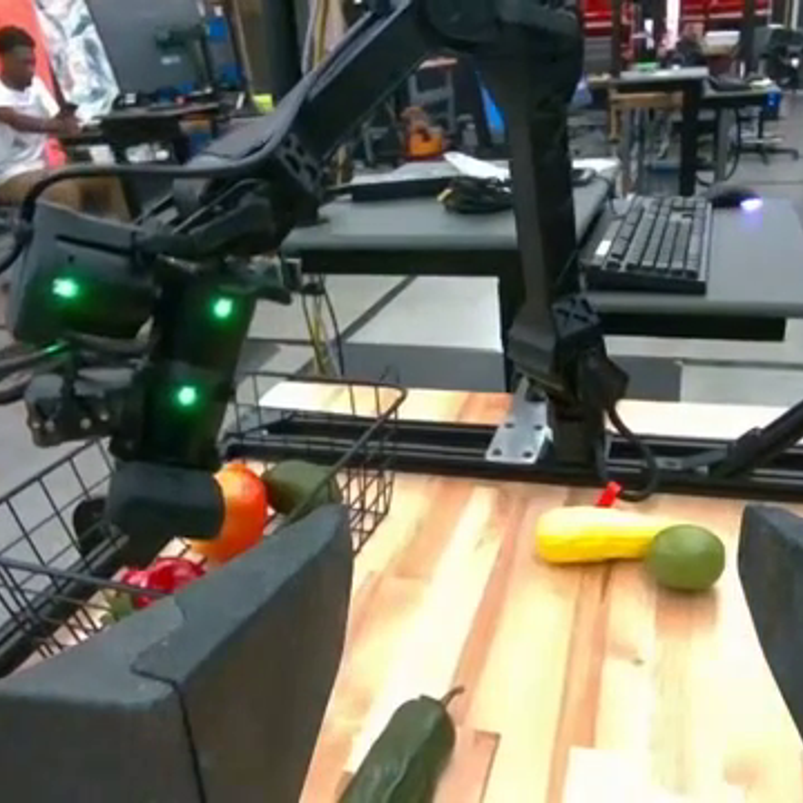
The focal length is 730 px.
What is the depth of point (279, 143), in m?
0.42
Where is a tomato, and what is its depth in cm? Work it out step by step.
Position in the image: (242, 487)
Endpoints: (216, 560), (252, 471)
Span in the image = sqrt((252 - 216)^2 + (560 - 471)^2) = 96 px
Physical span: about 7.8 cm
Distance from the camera = focal length * physical span / span in the image = 730 * 7.8 / 96 = 59.3 cm
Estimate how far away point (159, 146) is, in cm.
386.3
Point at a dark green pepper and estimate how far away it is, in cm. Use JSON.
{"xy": [400, 770], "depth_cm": 39.3}
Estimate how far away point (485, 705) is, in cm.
46.7
